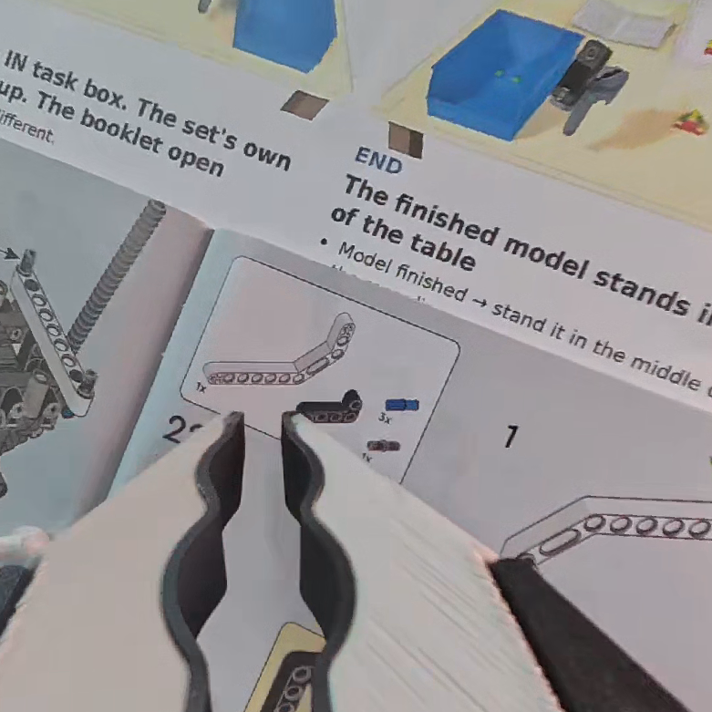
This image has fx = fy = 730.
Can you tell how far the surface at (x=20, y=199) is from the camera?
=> ~178 millimeters.
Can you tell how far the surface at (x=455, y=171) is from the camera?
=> ~176 millimeters.
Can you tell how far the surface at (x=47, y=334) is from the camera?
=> ~173 millimeters.
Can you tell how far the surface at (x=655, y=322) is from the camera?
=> ~167 millimeters.
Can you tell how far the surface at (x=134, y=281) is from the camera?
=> ~173 millimeters.
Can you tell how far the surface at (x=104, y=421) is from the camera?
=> ~170 millimeters.
